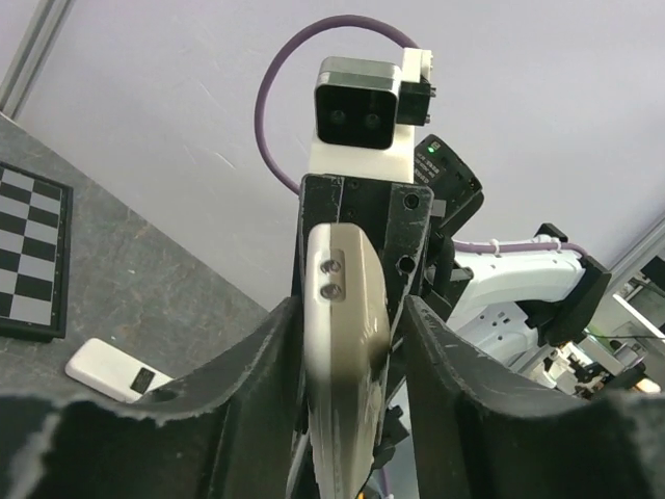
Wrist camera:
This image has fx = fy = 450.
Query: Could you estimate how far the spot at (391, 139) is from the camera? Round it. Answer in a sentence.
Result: Along the camera's viewing axis, the spot at (391, 139) is 24cm out.
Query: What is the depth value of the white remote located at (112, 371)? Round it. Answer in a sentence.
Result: The z-distance from the camera to the white remote located at (112, 371) is 49cm.
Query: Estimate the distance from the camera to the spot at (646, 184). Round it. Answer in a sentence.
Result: The depth of the spot at (646, 184) is 71cm.
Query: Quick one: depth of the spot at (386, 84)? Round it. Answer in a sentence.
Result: The distance from the camera to the spot at (386, 84) is 22cm.
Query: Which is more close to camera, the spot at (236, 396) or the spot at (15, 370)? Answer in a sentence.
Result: Comparing the spot at (236, 396) and the spot at (15, 370), the smaller distance from the camera belongs to the spot at (236, 396).
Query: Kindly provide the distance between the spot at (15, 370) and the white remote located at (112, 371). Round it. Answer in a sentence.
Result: The Euclidean distance from the spot at (15, 370) to the white remote located at (112, 371) measures 9cm.
